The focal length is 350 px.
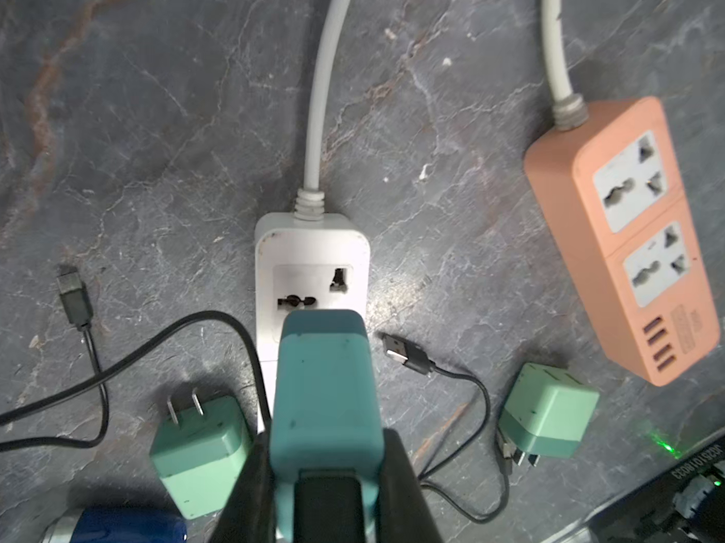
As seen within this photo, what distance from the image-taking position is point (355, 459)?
0.249 ft

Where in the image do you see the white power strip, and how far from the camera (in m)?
(310,253), 0.141 m

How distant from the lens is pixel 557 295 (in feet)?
0.737

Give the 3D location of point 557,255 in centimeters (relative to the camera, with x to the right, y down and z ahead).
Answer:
(11.2, -0.9, 21.5)

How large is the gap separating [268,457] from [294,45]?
145 mm

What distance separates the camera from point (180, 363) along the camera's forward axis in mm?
169

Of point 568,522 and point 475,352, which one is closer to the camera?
point 475,352

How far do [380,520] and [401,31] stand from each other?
16.8cm

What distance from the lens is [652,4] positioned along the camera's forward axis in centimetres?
18.5

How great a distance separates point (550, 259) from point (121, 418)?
250mm

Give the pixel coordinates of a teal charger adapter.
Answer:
[324, 387]

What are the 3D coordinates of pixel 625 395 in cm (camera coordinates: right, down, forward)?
(18.5, 8.3, 27.1)

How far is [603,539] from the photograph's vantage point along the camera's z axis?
0.307 metres

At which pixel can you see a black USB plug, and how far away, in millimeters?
(327,515), 67 millimeters

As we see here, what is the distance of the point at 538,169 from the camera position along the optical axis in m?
0.184

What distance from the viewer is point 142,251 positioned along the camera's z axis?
5.83 inches

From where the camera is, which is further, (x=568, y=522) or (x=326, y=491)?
(x=568, y=522)

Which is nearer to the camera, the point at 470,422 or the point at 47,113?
the point at 47,113

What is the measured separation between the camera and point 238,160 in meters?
0.149

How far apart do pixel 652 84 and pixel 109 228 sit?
0.280 meters
